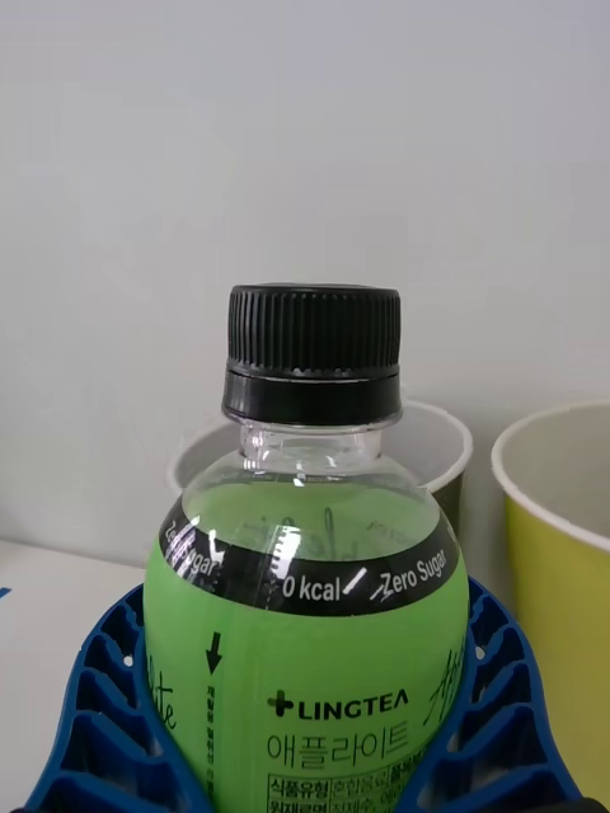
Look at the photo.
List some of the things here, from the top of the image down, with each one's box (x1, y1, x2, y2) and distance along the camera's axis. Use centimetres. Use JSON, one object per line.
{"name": "white paper cup", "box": [168, 399, 473, 531], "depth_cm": 37.2}
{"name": "yellow paper cup", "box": [492, 403, 610, 805], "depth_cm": 34.2}

